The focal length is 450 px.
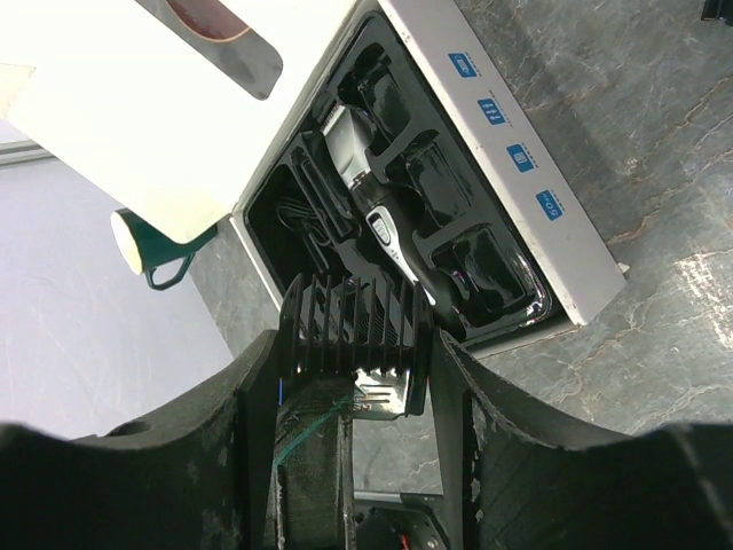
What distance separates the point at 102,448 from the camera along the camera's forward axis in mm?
42

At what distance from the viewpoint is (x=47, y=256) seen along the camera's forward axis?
0.72 m

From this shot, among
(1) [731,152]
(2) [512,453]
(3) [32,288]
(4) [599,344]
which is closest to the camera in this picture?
(2) [512,453]

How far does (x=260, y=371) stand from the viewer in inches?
4.11

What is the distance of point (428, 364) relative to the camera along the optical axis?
0.14 m

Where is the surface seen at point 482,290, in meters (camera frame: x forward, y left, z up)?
(0.274, -0.072, -0.009)

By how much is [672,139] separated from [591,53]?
2.28 inches

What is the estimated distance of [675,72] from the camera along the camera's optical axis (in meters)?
0.20

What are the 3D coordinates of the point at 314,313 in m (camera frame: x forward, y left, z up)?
(0.145, 0.016, -0.012)

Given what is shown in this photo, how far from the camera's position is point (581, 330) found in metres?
0.28

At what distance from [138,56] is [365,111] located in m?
0.18

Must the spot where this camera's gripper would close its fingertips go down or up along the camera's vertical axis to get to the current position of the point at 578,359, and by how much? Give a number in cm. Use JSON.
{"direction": "down", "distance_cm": 3.3}

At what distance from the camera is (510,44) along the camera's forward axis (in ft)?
0.82

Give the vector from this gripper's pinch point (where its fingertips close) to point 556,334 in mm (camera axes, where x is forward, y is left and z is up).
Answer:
(75, -98, -8)

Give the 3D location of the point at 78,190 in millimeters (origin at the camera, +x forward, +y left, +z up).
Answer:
(779, 502, 150)

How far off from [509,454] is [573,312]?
0.17 meters

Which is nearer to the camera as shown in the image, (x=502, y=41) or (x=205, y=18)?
(x=502, y=41)

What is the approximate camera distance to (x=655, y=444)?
1.46 inches

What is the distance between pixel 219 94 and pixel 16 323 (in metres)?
0.59

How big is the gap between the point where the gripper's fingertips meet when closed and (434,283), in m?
0.15

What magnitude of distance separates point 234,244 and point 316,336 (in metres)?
0.48

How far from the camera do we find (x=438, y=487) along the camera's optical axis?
454 mm

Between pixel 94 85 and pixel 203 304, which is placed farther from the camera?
pixel 203 304

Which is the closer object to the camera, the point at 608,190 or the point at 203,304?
the point at 608,190

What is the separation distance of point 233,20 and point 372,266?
0.18 meters

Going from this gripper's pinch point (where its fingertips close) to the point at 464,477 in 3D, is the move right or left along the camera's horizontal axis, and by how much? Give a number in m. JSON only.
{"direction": "right", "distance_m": 0.022}

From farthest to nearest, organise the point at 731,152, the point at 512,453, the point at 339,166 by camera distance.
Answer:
the point at 339,166, the point at 731,152, the point at 512,453
